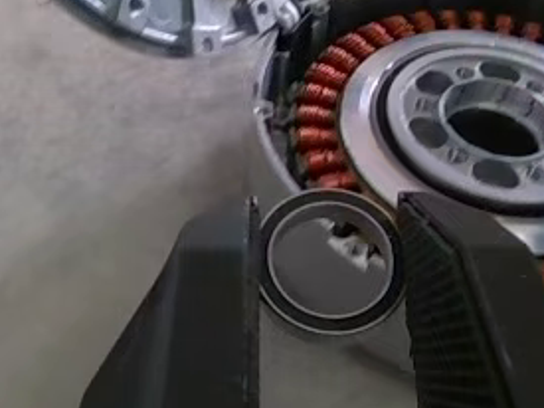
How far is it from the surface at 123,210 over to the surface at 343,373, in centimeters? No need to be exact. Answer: ~6 cm
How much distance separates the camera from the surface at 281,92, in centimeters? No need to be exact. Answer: 16 cm or so.
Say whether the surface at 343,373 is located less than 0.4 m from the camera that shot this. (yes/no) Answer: yes
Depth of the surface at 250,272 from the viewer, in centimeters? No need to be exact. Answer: Somewhere near 8 cm.
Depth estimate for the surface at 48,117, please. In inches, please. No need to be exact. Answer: 7 in from the camera.
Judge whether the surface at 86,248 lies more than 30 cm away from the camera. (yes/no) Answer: no
